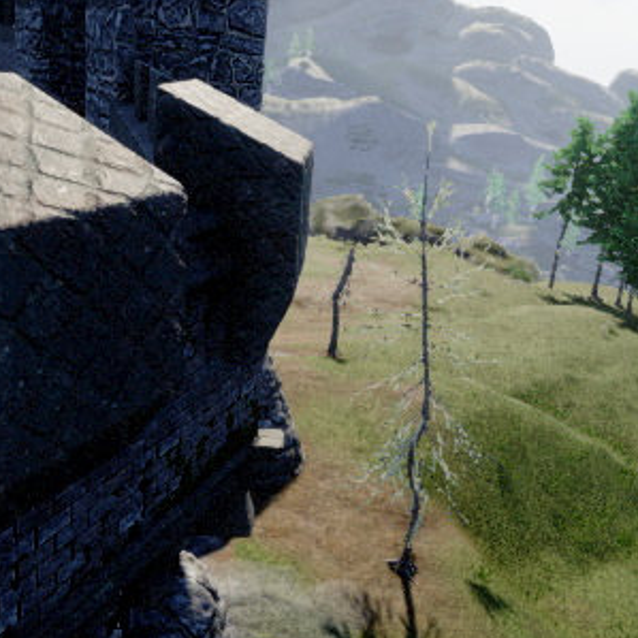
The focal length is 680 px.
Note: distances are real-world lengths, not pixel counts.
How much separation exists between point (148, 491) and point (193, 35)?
1119 centimetres

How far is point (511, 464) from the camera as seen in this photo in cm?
2053

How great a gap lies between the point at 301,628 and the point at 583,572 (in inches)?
340

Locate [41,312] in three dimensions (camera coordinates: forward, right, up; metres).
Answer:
(3.11, -1.26, 0.04)

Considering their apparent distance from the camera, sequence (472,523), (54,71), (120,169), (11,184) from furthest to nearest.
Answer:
(54,71)
(472,523)
(120,169)
(11,184)

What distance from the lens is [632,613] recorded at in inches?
664

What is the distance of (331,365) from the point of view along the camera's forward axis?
2415 centimetres

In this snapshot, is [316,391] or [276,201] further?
[316,391]

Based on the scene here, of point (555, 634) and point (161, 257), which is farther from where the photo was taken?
point (555, 634)

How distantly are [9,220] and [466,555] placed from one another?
15.4 meters

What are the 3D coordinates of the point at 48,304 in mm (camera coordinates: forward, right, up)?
(3126, -1241, 82)

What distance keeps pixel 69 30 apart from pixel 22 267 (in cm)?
1985

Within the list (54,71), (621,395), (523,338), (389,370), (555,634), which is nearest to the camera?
(555,634)

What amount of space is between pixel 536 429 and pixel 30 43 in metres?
19.3

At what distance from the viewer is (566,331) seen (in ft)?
113

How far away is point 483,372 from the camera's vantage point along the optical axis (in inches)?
1137

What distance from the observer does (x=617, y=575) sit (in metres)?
18.2

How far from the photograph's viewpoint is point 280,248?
5.79 m

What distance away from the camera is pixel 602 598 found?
17.2 m

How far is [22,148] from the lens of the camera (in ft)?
11.2

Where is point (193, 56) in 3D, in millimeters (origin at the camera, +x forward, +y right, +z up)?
(14119, -2700, 5659)

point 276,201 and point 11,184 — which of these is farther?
point 276,201

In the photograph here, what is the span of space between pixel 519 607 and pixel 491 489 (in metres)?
4.53
